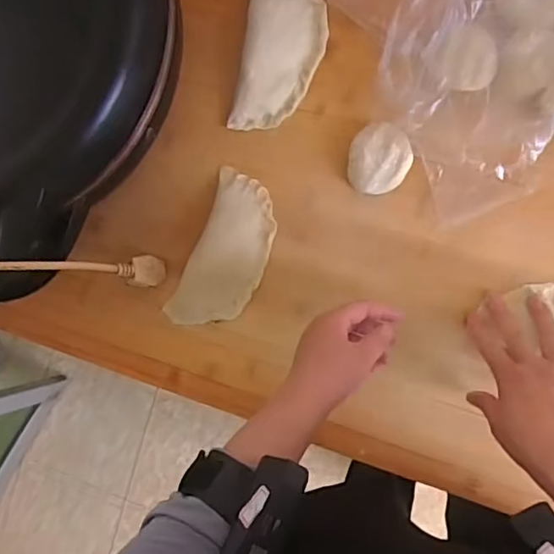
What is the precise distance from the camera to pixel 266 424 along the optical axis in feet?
1.38

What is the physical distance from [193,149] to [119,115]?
0.347 feet

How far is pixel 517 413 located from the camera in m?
0.45

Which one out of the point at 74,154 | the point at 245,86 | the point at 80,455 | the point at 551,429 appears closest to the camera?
the point at 551,429

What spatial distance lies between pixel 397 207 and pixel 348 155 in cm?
7.2

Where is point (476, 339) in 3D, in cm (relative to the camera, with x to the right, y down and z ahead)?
(18.7, 5.9, 52.7)

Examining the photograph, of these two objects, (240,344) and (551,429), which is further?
(240,344)

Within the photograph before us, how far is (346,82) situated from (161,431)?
104.7 centimetres

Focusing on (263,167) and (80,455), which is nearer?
(263,167)

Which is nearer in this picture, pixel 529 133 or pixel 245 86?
pixel 529 133

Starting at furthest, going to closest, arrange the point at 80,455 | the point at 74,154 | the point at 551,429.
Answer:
the point at 80,455 > the point at 74,154 > the point at 551,429

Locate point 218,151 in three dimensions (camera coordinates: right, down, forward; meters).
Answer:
(-0.062, -0.132, 0.599)

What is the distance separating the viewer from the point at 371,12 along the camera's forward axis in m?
0.56

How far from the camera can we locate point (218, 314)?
589 millimetres

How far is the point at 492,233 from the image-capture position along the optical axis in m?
0.54

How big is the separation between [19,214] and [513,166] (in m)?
0.46

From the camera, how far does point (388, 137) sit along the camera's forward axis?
551 millimetres

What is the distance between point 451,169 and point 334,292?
16.6 cm

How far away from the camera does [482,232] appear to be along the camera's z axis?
541mm

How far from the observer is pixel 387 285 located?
22.02 inches

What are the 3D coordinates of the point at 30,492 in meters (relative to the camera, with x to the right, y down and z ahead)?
(-0.614, 0.536, 1.400)

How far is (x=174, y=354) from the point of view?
1.991 feet

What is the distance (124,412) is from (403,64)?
3.896 ft
